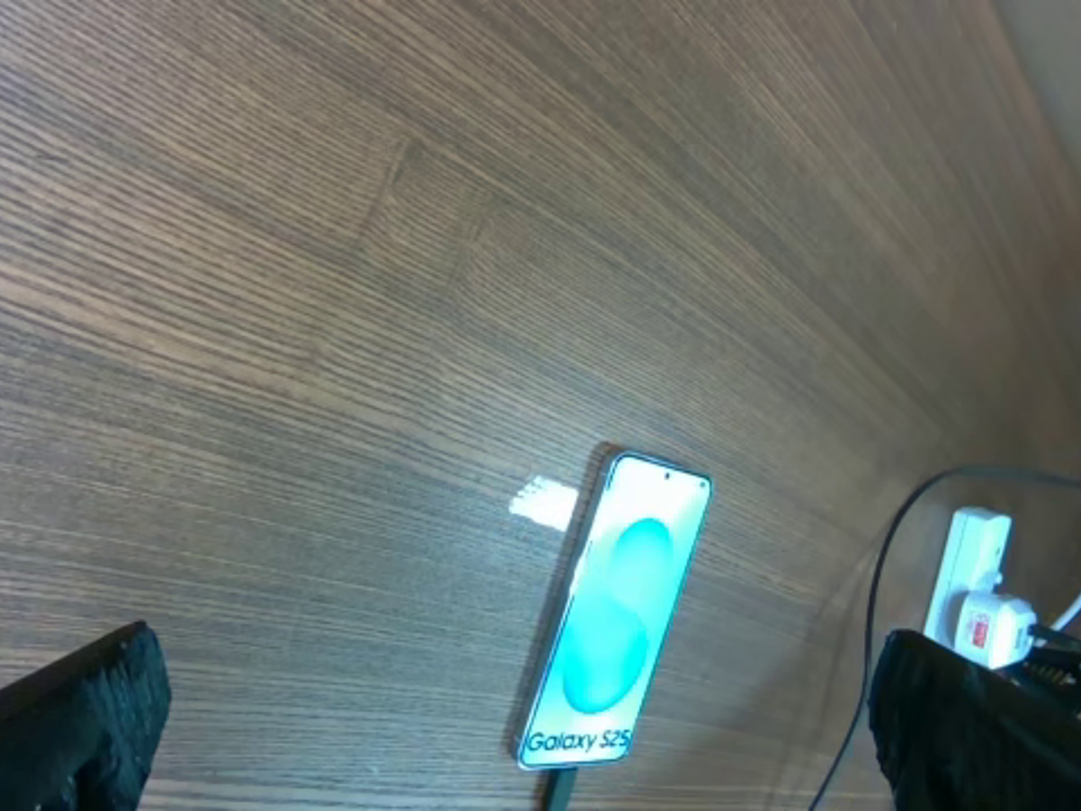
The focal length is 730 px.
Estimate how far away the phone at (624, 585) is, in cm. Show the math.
Physical size ≈ 14.6 cm
Opposite edges: (568, 767), (664, 461)
Size in the image = sqrt((664 - 568)^2 + (767 - 461)^2) = 321 px
Distance = focal length * physical size / size in the image = 730 * 14.6 / 321 = 33.2 cm
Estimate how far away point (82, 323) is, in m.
0.196
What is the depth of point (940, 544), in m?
0.543
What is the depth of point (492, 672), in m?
0.305
